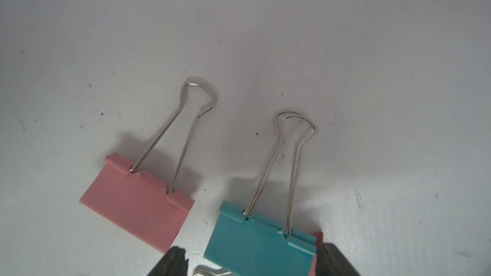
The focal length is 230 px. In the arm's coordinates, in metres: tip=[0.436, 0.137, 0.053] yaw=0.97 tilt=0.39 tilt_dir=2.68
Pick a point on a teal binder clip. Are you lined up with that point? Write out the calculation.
Teal binder clip: at (264, 259)
Where the gripper would land: (242, 226)
Offset right in the image ≈ 0.010 m
Offset up in the image ≈ -0.013 m
Image right, in the arm's axes = (cos(yaw), sin(yaw)) = (cos(0.97), sin(0.97)) = (0.565, 0.825)
Image up, in the arm's axes = (-sin(yaw), cos(yaw)) = (-0.825, 0.565)
Move = offset right * image right + offset up * image up = 0.010 * (0.565, 0.825) + (-0.013) * (-0.825, 0.565) = (0.016, 0.001) m
Target = tip + move = (0.436, 0.137) + (0.016, 0.001) = (0.452, 0.138) m
Length of the move = sqrt(0.016^2 + 0.001^2) = 0.016 m
Lined up (within 0.02 m)? 0.016 < 0.02, so yes
